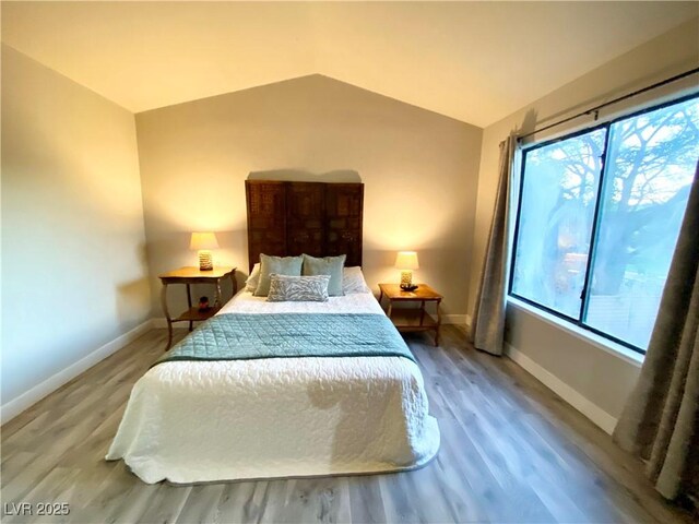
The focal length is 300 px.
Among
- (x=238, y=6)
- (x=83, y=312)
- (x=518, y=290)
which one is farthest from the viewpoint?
(x=518, y=290)

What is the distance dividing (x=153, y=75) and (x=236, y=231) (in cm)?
160

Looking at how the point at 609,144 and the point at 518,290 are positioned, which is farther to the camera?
the point at 518,290

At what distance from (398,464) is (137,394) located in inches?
56.0

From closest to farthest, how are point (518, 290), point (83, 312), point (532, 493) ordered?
point (532, 493)
point (83, 312)
point (518, 290)

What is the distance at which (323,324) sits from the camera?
216 centimetres

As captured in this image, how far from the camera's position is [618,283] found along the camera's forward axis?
2.08m

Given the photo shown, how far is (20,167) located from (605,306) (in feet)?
13.8

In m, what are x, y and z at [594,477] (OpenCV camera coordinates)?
(1.31, 1.15, 1.62)

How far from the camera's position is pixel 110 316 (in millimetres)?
2959

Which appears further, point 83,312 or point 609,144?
point 83,312

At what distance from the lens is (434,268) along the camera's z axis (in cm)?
377

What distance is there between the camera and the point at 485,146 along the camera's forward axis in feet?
11.6

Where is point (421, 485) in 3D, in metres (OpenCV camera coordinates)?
(0.37, 1.15, 1.56)

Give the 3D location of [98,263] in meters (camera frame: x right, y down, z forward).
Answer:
(-2.31, 0.02, 2.79)

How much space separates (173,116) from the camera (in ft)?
10.8

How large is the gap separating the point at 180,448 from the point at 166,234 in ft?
8.51

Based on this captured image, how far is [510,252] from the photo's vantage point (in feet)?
9.79

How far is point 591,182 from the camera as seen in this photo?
90.4 inches

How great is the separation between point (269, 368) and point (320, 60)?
297cm

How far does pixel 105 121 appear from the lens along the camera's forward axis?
2.84 m

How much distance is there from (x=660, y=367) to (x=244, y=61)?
3692 mm

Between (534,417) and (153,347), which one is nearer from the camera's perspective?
(534,417)
